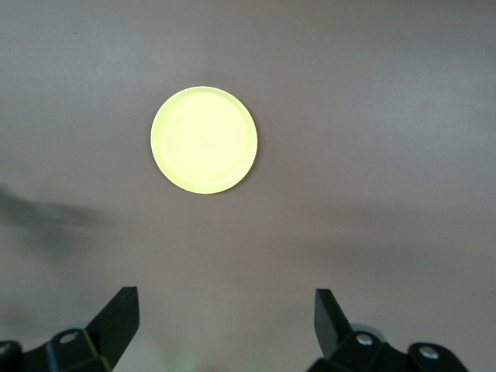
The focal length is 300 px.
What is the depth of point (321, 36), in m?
0.501
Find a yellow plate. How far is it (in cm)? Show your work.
Location: (204, 132)
Opposite edges: (204, 87), (204, 193)
Size in pixels = 193 - 87 = 106 px
True size ~ 18.6 cm
Depth = focal length * true size / size in pixels = 300 * 18.6 / 106 = 52.6 cm
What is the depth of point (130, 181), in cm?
55.4
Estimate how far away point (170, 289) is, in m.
0.594
